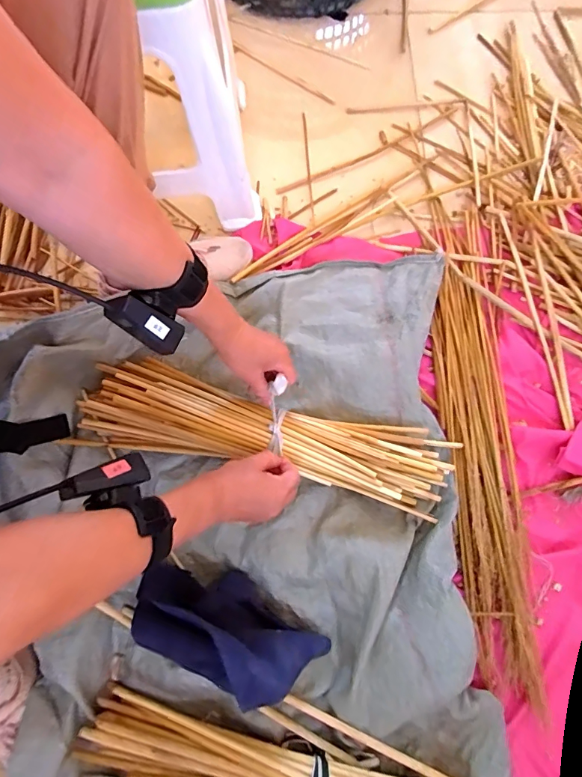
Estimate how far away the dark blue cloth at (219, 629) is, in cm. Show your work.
Opposite edges: (142, 578), (298, 677)
Physical size ≈ 21.5 cm
Size in the image = √((298 − 142)² + (677 − 578)²) = 185 px
Focal length ≈ 420 px
Distance from the camera = focal length × physical size / size in the image = 420 × 21.5 / 185 = 48.8 cm
